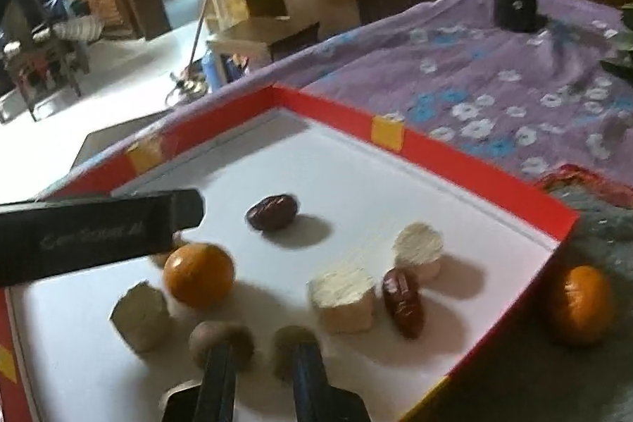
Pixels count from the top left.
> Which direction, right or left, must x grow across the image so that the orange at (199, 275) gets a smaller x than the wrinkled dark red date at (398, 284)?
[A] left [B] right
B
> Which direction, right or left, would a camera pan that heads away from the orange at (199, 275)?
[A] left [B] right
B
